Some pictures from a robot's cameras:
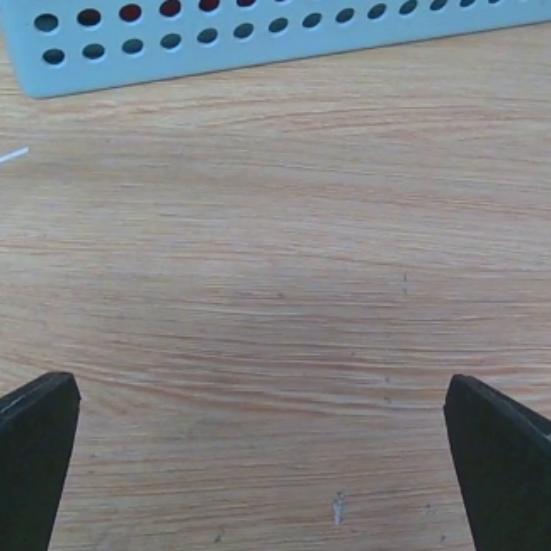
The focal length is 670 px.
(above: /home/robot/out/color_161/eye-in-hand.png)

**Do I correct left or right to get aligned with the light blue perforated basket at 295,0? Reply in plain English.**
Compared with the jaws, the light blue perforated basket at 295,0 is off to the right.

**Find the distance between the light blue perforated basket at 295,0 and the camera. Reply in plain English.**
From the lens, the light blue perforated basket at 295,0 is about 10.3in away.

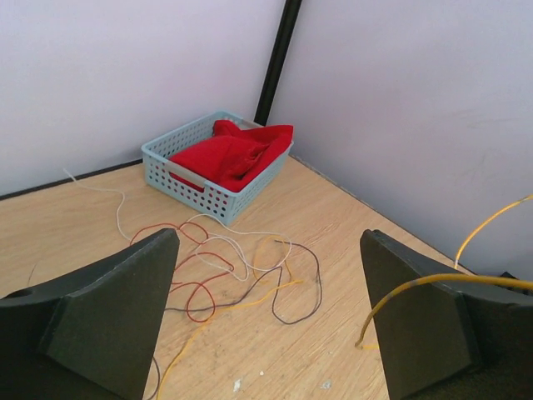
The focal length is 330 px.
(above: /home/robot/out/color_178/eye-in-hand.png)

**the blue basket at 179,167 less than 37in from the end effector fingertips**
yes

